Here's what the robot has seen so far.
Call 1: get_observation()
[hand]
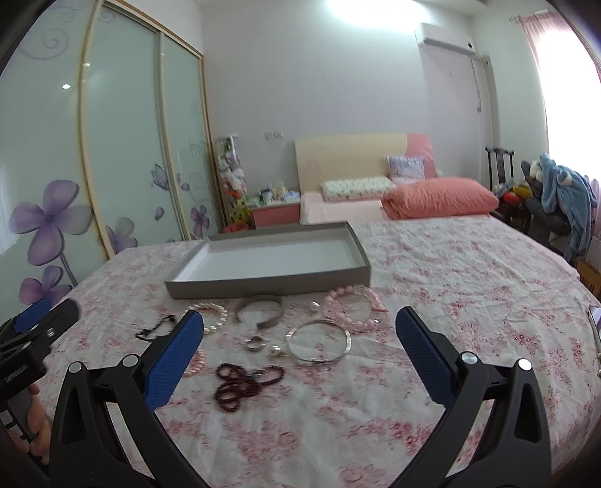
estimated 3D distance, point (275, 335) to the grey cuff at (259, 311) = 5.4 centimetres
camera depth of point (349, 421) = 14.3 centimetres
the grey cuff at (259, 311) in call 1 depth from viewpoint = 29.9 centimetres
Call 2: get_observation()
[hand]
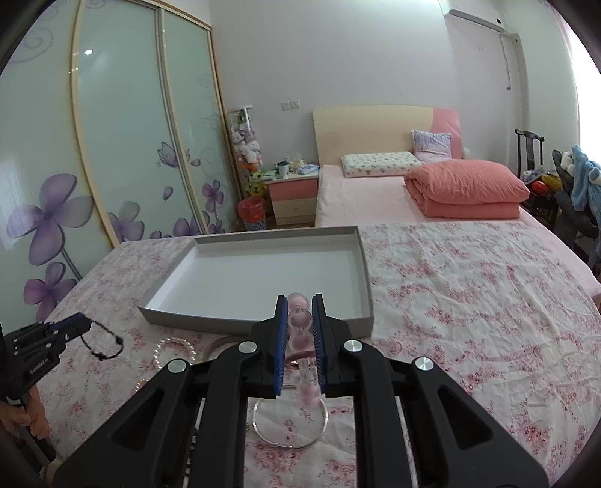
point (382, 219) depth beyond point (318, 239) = 70.4 centimetres
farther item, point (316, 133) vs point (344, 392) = Point (316, 133)
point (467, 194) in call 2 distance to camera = 89.6 centimetres
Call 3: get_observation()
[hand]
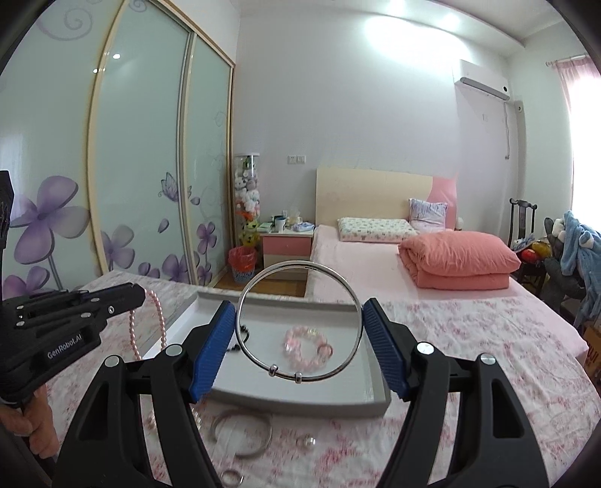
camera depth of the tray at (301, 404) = 19.3 centimetres
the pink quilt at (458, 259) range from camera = 97.1 centimetres
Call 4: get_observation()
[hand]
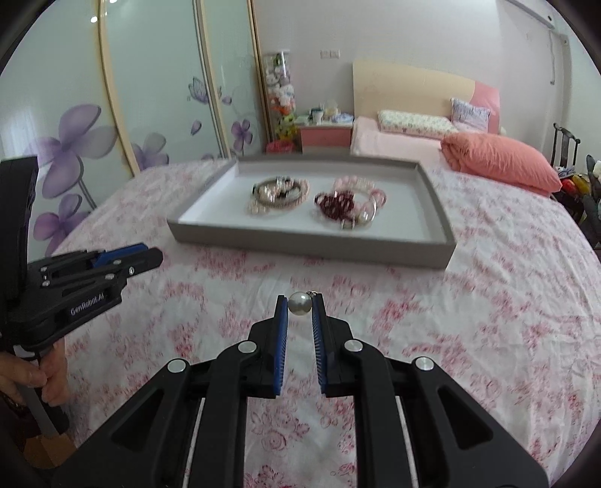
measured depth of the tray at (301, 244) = 22.0 centimetres
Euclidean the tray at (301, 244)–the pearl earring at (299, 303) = 10.6 centimetres
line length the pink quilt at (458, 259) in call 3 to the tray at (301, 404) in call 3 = 111.8 centimetres
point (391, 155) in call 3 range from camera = 201.6 centimetres
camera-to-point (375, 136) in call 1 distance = 205.5 centimetres
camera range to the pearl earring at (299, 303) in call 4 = 11.9 centimetres
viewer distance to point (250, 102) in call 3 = 199.8 centimetres
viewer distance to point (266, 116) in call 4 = 205.1 centimetres
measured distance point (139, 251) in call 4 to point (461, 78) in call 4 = 242.4 centimetres
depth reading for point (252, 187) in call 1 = 235.1 centimetres
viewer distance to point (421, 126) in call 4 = 138.5 centimetres
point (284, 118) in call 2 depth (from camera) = 197.2 centimetres
